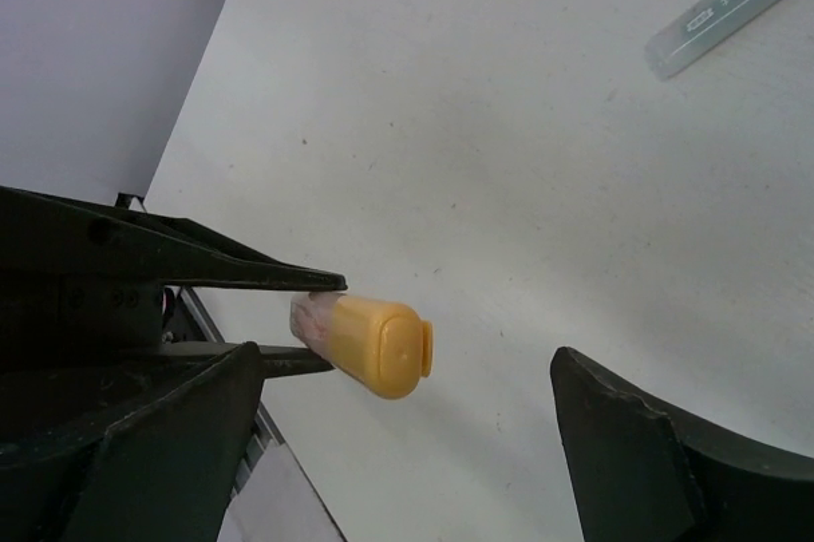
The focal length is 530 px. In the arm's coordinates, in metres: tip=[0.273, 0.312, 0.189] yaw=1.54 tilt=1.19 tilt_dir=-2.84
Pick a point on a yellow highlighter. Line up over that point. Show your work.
Yellow highlighter: at (376, 340)
Spot straight below the gripper: (406, 356)
Error right in the picture ≈ 0.011 m (measured in the arm's xy plane; from this camera angle, the point appears left of the landing spot)
Error up in the picture ≈ 0.001 m
Picture right, in the arm's axes = (cos(yaw), sin(yaw)) = (cos(1.54), sin(1.54)) = (0.031, 1.000)
Picture up, in the arm's axes = (-sin(yaw), cos(yaw)) = (-1.000, 0.031)
Move = error right × picture right + error up × picture up = 0.011 × (0.031, 1.000) + 0.001 × (-1.000, 0.031) = (-0.001, 0.011) m
Goal = tip + move = (0.273, 0.312) + (-0.001, 0.011) = (0.272, 0.323) m
Length of the move = √((-0.001)² + 0.011²) = 0.011 m
Lined up before moving (within 0.02 m)? 0.011 < 0.02, so yes
